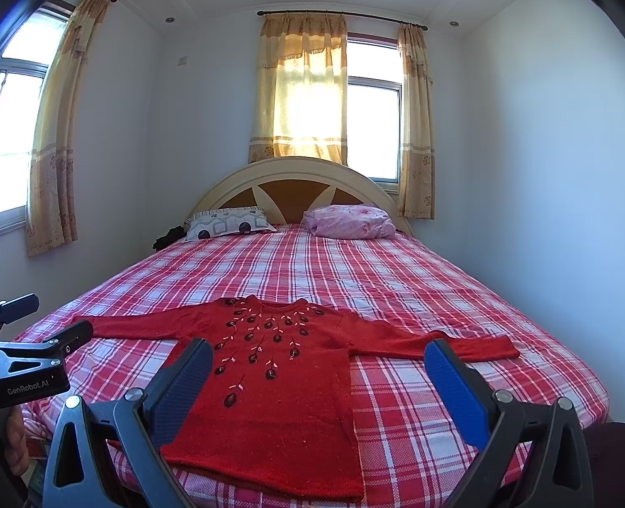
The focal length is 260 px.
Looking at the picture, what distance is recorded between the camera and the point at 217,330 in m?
0.547

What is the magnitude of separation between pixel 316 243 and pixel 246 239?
1.403 ft

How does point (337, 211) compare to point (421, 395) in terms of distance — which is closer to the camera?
point (421, 395)

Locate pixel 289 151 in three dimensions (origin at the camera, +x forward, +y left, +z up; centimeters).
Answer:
(197.4, 18.9, 84.2)

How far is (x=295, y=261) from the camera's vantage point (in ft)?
3.555

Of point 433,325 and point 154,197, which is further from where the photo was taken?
point 154,197

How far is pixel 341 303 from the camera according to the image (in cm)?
71.2

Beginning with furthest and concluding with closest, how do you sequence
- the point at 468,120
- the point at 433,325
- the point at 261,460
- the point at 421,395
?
the point at 468,120
the point at 433,325
the point at 421,395
the point at 261,460

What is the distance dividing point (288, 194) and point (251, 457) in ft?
6.316

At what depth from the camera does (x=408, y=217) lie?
196.3 centimetres

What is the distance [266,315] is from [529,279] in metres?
1.652

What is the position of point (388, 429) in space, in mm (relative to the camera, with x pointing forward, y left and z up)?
(295, -111, -254)

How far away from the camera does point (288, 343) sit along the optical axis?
20.25 inches

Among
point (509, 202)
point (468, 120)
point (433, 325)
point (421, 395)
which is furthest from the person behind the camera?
point (468, 120)

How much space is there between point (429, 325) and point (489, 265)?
157.8 cm

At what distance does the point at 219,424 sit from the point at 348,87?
2271mm

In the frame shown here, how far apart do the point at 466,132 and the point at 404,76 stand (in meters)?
0.761

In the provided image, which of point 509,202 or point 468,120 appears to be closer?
point 509,202

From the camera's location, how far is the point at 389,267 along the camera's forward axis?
1.030 metres

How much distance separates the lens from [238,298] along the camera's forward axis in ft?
2.299

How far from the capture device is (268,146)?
6.382ft

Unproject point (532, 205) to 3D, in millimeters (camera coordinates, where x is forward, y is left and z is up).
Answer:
(1188, -1441, 346)

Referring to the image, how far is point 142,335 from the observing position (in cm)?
49.2
